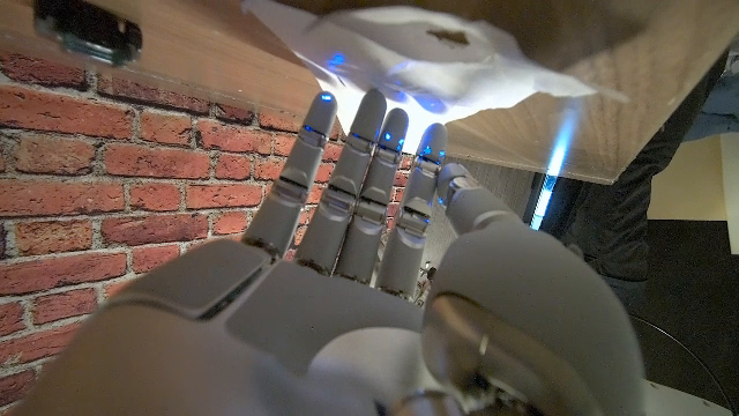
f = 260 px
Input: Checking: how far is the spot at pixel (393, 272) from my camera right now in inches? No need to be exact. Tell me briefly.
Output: Estimated at 4 inches.
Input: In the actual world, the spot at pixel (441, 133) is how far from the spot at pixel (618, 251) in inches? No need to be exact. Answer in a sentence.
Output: That's roughly 52 inches.
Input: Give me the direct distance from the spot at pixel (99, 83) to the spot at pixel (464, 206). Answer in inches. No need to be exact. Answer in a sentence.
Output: That's roughly 27 inches.
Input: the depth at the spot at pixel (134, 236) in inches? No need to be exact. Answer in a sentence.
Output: The spot at pixel (134, 236) sits about 22 inches away.
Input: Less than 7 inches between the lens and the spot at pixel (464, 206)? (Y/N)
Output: Y
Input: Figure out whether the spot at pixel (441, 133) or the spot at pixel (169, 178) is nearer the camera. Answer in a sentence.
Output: I'd say the spot at pixel (441, 133).
